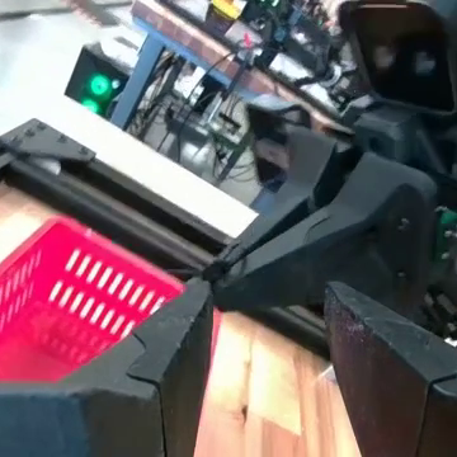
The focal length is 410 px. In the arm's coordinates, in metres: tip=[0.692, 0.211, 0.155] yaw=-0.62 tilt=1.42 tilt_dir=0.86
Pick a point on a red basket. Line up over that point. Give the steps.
Red basket: at (65, 297)
Where the gripper would land: below the picture
Gap right in the picture ≈ -0.057 m
Gap up in the picture ≈ 0.112 m
Picture right, in the arm's axes = (cos(yaw), sin(yaw)) = (cos(-0.62), sin(-0.62)) = (0.814, -0.581)
Picture up, in the arm's axes = (-sin(yaw), cos(yaw)) = (0.581, 0.814)
Move = gap right × picture right + gap up × picture up = -0.057 × (0.814, -0.581) + 0.112 × (0.581, 0.814) = (0.019, 0.124) m
New position = tip + move = (0.692, 0.211) + (0.019, 0.124) = (0.711, 0.335) m
Distance to move = √(0.019² + 0.124²) = 0.125 m
Lined up to begin with (within 0.02 m)? 0.125 ≥ 0.02, so no
